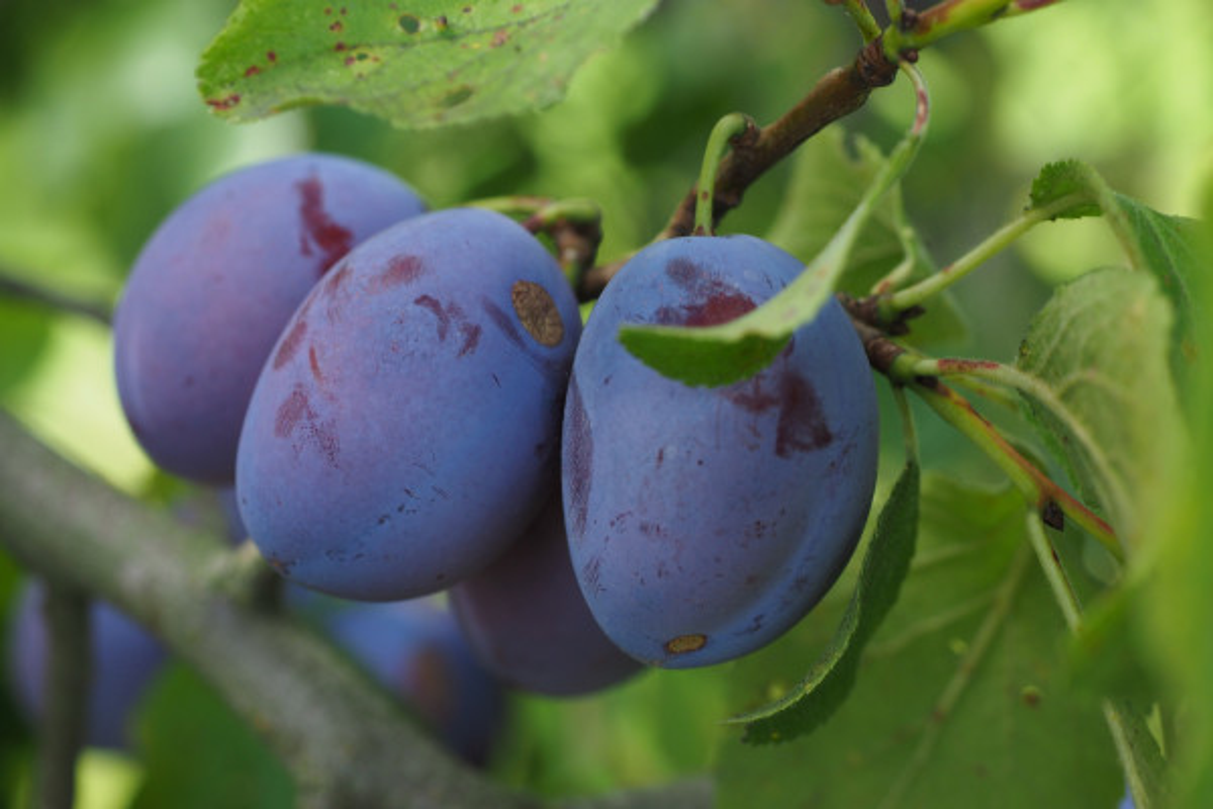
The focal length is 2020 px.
the green twig @ (1015, 464) distance from viewpoint	21.4 cm.
range to the plum cluster @ (498, 421)	21.6 cm.
measured distance the point at (1209, 605) to the green leaf @ (777, 312)	4.9 cm.
